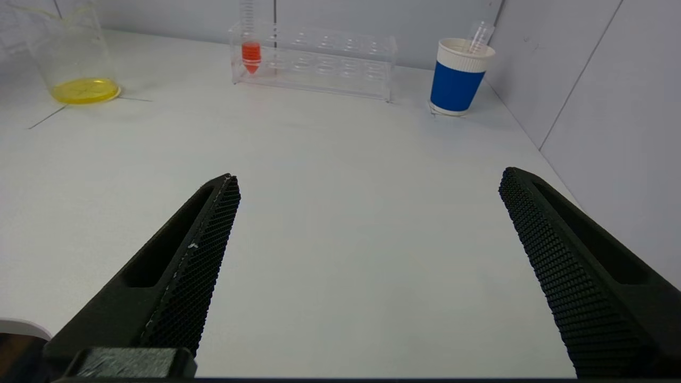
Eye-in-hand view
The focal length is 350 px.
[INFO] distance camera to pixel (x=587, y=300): 3.2 inches
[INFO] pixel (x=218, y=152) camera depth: 14.5 inches
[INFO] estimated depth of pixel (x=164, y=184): 12.6 inches
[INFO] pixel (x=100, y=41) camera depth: 16.0 inches
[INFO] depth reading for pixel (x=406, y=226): 12.3 inches
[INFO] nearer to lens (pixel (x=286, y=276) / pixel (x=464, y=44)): pixel (x=286, y=276)
